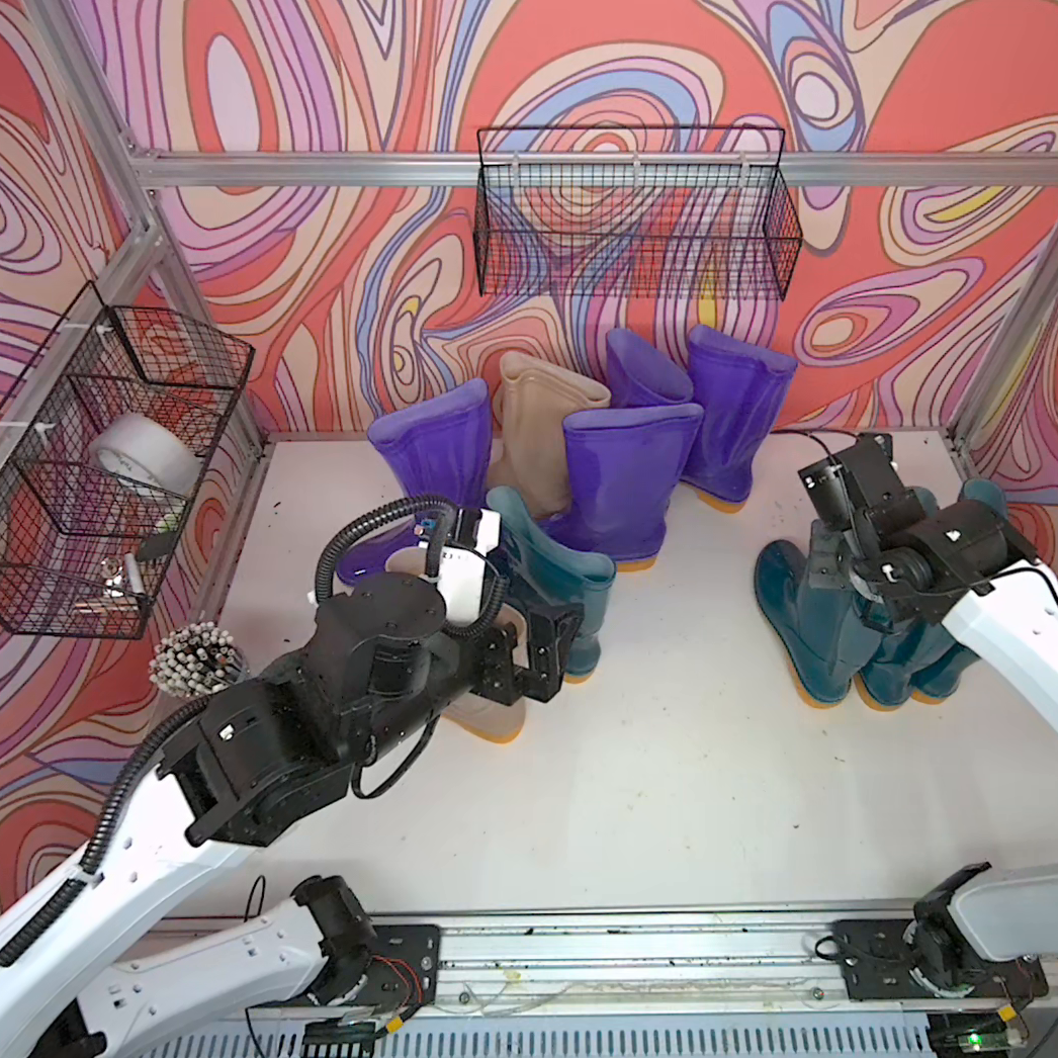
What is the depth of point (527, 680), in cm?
54.4
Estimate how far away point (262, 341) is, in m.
1.119
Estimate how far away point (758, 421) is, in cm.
97.9
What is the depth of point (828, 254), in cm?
103.1
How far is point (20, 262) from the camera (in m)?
0.744
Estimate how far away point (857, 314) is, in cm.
111.0
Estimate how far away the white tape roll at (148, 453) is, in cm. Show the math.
Actual size ≈ 11.5 cm
Endpoints: (100, 429), (196, 477)
Size in pixels = √((196 − 100)² + (477 − 429)²) = 107 px
Focal length ≈ 740 px
Distance = focal length × actual size / size in pixels = 740 × 11.5 / 107 = 79.5 cm
